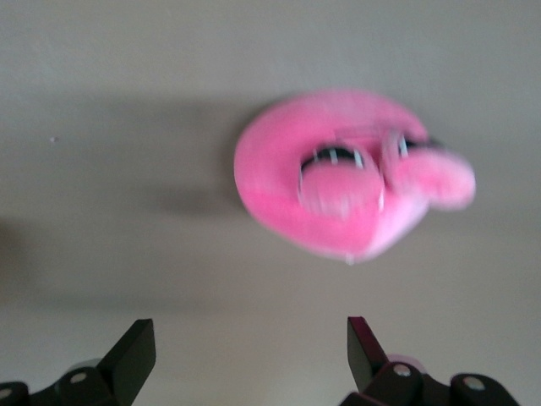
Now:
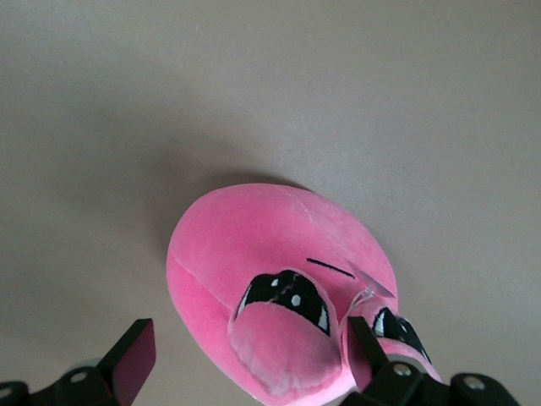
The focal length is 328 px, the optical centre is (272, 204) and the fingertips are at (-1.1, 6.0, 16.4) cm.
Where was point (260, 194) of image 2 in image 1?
[282, 110]
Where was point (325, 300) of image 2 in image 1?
[355, 147]
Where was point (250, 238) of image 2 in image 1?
[287, 142]
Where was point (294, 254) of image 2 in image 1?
[324, 134]
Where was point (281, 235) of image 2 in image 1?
[309, 129]
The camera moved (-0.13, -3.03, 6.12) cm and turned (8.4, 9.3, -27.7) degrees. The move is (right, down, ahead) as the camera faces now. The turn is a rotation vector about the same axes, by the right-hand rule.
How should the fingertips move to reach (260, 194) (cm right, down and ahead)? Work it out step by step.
In image 1: (282, 110)
Lens distortion: small
Without the rotation = (282, 110) rotated by (-8.4, -9.3, 27.7) degrees = (261, 161)
Shift in y = 161 - 194 = -33 px
Pixels from centre = 161 - 204 = -43 px
Depth = (focal length × move down - pixels from centre × move ahead) / shift = (328 × (-3.03) - (-43) × 6.12) / (-33) = (-993.84 - (-263.16)) / (-33) = -730.68 / (-33) = 22.1 cm
Right of the camera = (x - centre x) × depth / focal length = (260 - 272) × 22.1 / 328 = -0.8 cm
Down from the camera = (y - centre y) × depth / focal length = (194 - 204) × 22.1 / 328 = -0.7 cm
Offset = (right, down, depth) - fingertips = (-0.8, -0.7, 22.1) - (-1.1, 6.0, 16.4) = (0.3, -6.7, 5.7) cm
Between the fingers? no
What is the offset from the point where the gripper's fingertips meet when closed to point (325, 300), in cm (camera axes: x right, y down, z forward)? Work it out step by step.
In image 1: (355, 147)
Lens distortion: small
Without the rotation = (355, 147) rotated by (-8.4, -9.3, 27.7) degrees = (307, 226)
Shift in y = 226 - 300 = -74 px
Pixels from centre = 226 - 204 = 22 px
Depth = (focal length × move down - pixels from centre × move ahead) / shift = (328 × (-3.03) - 22 × 6.12) / (-74) = (-993.84 - 134.64) / (-74) = -1128.48 / (-74) = 15.2 cm
Right of the camera = (x - centre x) × depth / focal length = (325 - 272) × 15.2 / 328 = 2.5 cm
Down from the camera = (y - centre y) × depth / focal length = (300 - 204) × 15.2 / 328 = 4.4 cm
Offset = (right, down, depth) - fingertips = (2.5, 4.4, 15.2) - (-1.1, 6.0, 16.4) = (3.6, -1.6, -1.2) cm
Between the fingers? maybe
